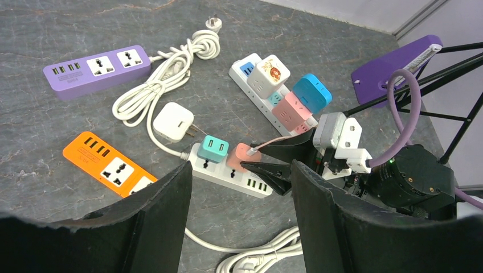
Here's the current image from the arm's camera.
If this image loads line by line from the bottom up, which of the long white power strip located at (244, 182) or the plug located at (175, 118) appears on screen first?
the long white power strip
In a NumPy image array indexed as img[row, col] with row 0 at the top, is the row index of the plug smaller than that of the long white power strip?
yes
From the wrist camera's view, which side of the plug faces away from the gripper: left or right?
left
